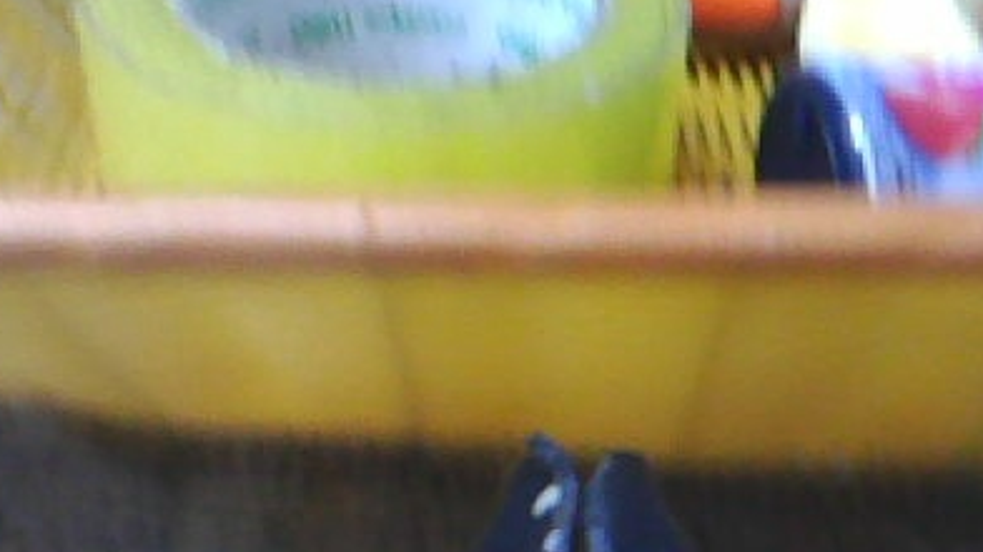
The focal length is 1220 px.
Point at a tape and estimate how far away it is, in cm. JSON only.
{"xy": [294, 43], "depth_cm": 26.5}
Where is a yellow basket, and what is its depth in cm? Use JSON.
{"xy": [718, 322], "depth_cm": 16.3}
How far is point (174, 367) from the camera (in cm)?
18.0
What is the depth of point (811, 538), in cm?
20.4
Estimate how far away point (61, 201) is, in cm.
15.2
